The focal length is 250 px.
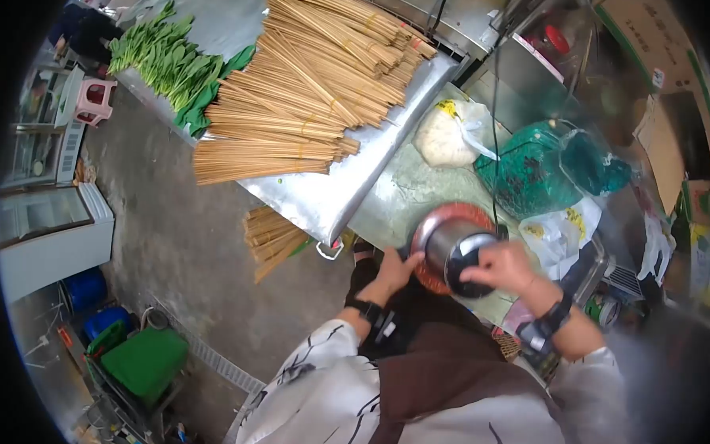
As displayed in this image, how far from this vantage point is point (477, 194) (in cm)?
68.8

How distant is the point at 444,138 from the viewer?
0.581 metres

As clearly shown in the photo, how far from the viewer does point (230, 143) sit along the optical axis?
0.551m

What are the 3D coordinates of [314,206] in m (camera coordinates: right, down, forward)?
(-0.098, -0.036, 0.583)

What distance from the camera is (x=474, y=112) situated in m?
0.593

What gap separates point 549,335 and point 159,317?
8.037ft

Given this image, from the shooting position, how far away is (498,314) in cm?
73.5

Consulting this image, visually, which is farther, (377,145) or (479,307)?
(479,307)

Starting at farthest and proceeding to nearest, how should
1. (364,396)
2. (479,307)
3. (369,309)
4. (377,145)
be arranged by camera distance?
(479,307)
(377,145)
(369,309)
(364,396)

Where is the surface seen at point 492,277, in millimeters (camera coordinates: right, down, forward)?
(205, 84, 321)

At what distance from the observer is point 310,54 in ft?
1.618

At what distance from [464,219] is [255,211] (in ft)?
2.458

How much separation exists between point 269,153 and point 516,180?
594 millimetres

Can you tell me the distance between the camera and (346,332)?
1.197ft

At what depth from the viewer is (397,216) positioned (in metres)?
0.700

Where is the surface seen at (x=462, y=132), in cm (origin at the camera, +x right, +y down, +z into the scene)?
(27.5, -23.4, 56.1)

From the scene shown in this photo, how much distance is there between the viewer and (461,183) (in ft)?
2.247

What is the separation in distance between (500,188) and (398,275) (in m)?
0.371

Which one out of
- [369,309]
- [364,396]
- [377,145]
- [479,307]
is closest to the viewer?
[364,396]

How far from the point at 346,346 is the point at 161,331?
2.308 metres

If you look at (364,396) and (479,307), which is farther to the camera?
(479,307)

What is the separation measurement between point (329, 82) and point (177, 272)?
1631 millimetres

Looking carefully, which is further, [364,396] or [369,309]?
[369,309]
